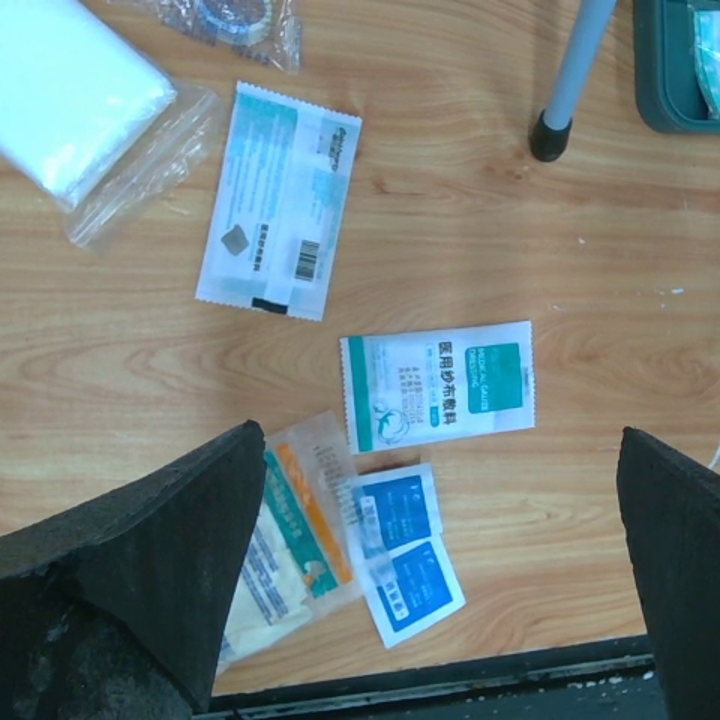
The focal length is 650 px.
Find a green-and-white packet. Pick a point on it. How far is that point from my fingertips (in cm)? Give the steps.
Where the fingertips would meet: pixel (437, 442), depth ≈ 14.9 cm
Green-and-white packet: pixel (438, 383), depth ≈ 34.1 cm
Forward = object depth - fingertip depth = 34.1 - 14.9 = 19.2 cm
Right of the fingertips ≈ -0.1 cm
Down from the fingertips ≈ -0.8 cm
Total distance = √(forward² + right² + down²) = √(19.2² + (-0.1)² + (-0.8)²) = 19.2 cm
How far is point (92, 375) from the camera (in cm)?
29.2
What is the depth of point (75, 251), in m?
0.286
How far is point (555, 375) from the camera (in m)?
0.364
